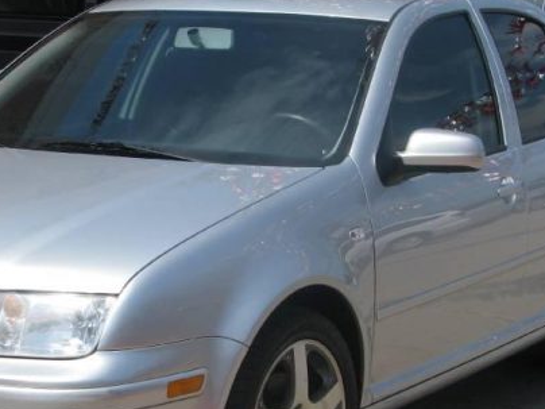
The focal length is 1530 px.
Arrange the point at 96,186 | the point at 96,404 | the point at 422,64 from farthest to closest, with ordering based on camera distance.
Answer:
the point at 422,64
the point at 96,186
the point at 96,404

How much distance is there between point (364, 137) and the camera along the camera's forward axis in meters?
5.06

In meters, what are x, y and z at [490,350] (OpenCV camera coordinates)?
(0.81, 0.54, 5.70)

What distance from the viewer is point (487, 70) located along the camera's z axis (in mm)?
5917

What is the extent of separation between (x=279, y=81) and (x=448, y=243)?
805 mm

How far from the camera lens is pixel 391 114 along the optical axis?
5243mm

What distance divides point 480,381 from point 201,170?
2.45 m

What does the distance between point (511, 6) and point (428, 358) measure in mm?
1779

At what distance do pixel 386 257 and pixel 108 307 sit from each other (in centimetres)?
125

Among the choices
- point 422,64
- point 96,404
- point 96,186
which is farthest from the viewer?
point 422,64

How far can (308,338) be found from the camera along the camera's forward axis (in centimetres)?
457

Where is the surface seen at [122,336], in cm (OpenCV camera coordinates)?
(-40, 35, 400)

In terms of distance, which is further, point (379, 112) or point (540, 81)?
point (540, 81)

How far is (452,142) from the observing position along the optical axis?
5042 millimetres

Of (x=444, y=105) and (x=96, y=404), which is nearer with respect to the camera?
(x=96, y=404)

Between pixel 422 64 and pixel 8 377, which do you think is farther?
pixel 422 64

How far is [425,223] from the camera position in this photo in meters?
5.17

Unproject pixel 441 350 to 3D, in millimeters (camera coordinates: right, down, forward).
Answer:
(593, 512, 5376)

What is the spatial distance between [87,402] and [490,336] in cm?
218

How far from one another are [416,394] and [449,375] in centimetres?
23

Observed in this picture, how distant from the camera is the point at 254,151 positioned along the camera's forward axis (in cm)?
502

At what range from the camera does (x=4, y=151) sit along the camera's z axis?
521 centimetres

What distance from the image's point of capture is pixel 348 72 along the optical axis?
5281 mm
